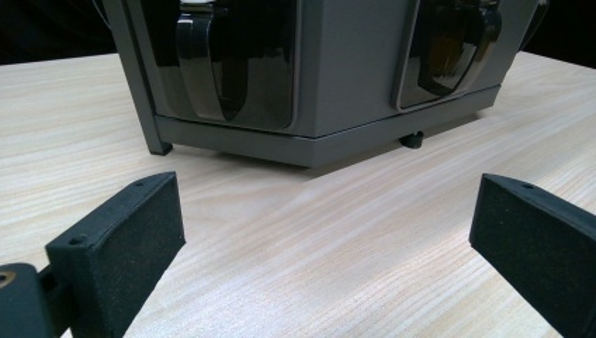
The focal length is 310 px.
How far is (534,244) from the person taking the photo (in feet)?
0.268

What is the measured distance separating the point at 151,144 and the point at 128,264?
0.223m

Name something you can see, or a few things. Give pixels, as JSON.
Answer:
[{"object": "grey rack", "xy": [338, 69]}]

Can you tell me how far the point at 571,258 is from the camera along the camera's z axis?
0.239ft

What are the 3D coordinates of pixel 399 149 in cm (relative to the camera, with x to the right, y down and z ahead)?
(10.0, -1.9, 29.9)

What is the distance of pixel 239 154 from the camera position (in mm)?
249

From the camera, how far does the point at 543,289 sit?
0.081 meters

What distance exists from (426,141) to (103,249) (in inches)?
12.10

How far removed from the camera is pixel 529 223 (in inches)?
3.30

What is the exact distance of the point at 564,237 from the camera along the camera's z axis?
0.244 feet

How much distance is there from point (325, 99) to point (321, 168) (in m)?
0.072

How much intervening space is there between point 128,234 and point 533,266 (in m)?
0.102

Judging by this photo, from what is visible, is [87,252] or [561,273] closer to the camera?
[87,252]

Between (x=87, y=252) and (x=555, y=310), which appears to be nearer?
(x=87, y=252)

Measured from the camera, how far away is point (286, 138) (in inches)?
9.00

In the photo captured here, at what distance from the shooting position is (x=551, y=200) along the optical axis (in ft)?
0.273

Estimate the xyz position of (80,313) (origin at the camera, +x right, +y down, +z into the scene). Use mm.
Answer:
(-41, 27, 57)

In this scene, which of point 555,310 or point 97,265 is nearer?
point 97,265
